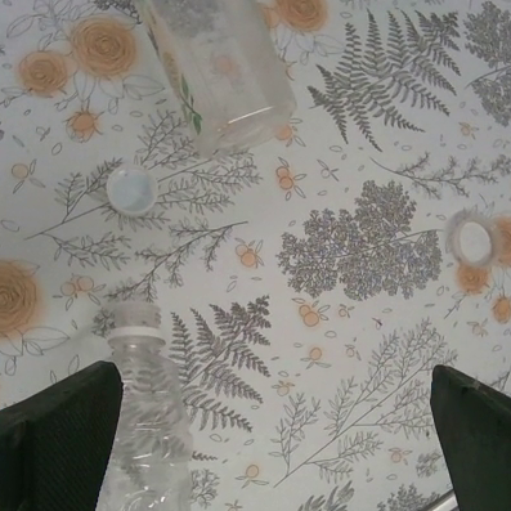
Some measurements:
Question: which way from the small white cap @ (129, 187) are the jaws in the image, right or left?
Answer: right

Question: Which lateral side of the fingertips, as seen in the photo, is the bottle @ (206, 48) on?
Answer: left

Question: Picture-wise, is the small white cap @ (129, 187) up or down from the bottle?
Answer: down

